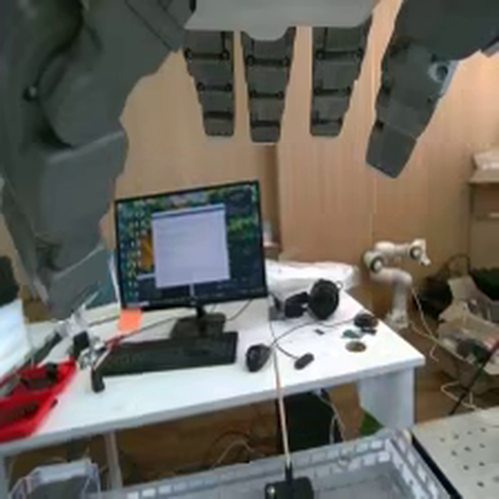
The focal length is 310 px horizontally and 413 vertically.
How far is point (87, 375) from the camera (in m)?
0.96
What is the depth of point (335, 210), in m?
2.73
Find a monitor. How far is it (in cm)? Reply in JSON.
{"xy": [197, 248], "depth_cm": 112.1}
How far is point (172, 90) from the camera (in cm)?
263.3
